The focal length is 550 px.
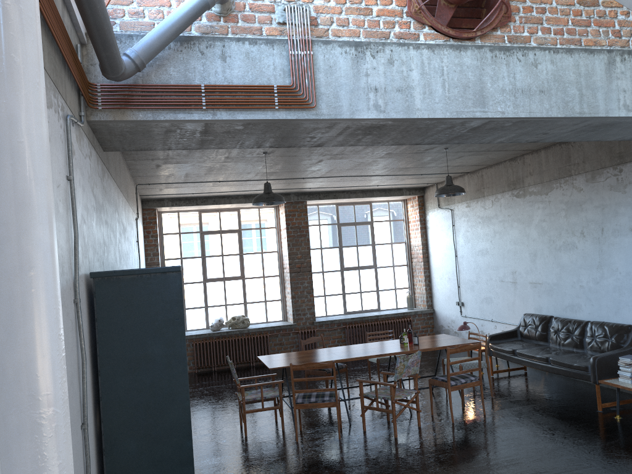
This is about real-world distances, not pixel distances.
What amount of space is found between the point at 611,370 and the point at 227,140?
229 inches

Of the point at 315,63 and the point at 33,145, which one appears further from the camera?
the point at 315,63

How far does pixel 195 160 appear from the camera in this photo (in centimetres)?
823

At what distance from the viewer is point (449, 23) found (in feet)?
17.4

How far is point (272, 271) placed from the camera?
534 inches

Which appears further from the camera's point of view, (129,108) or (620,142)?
(620,142)

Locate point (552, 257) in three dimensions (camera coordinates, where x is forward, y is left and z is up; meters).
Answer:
(9.32, -4.03, -0.34)

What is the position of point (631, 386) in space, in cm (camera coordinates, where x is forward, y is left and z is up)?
(660, -381, -180)

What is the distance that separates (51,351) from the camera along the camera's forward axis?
1233mm

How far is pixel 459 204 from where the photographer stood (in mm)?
12185

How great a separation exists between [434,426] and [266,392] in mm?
2342

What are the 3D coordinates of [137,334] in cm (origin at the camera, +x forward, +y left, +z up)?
(355, 116, -63)

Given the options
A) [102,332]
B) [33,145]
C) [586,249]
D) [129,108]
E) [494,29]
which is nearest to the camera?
[33,145]

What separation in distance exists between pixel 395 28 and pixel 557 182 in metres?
5.45

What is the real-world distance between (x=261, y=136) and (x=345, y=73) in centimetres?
94

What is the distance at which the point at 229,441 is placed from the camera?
7.12 metres

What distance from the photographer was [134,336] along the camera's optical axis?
140 inches

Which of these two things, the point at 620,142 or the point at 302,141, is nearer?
the point at 302,141

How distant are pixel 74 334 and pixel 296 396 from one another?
455cm

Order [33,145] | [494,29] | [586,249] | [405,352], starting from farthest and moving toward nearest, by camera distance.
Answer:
[586,249]
[405,352]
[494,29]
[33,145]

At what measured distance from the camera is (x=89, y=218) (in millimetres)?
3881

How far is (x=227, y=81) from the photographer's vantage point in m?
4.34

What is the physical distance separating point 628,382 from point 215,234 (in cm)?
924
